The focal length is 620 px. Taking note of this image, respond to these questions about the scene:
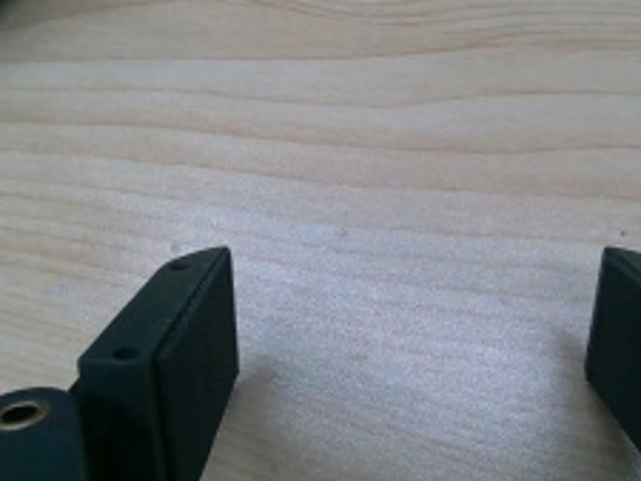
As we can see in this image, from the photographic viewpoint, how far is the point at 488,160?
0.127 metres

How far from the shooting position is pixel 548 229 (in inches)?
4.58

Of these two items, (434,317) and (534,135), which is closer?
(434,317)

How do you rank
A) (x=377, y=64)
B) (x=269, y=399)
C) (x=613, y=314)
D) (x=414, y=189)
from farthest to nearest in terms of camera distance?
1. (x=377, y=64)
2. (x=414, y=189)
3. (x=269, y=399)
4. (x=613, y=314)

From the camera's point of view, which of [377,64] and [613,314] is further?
[377,64]

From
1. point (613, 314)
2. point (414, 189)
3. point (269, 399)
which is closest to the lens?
point (613, 314)

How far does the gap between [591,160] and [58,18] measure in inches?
5.34

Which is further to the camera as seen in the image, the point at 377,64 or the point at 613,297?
the point at 377,64

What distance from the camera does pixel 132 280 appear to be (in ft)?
0.396

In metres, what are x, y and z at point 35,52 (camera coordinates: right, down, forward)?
(-0.070, -0.046, 0.160)

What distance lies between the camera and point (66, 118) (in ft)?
0.480

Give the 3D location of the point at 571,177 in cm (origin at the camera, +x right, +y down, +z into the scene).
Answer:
(5.1, -1.3, 12.2)

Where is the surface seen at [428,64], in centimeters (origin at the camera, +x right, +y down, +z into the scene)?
(2.5, -4.1, 14.4)

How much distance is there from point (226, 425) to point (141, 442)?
0.038 metres

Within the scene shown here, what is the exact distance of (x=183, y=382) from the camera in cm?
7.3

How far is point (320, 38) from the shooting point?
6.00 inches

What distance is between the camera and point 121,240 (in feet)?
0.414

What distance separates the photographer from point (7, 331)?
118 mm

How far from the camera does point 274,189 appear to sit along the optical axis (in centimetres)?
12.9

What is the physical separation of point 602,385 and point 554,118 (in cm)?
6.3

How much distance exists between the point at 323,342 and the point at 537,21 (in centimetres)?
9.6

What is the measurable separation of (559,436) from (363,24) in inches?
4.18

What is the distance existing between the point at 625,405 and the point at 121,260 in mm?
93
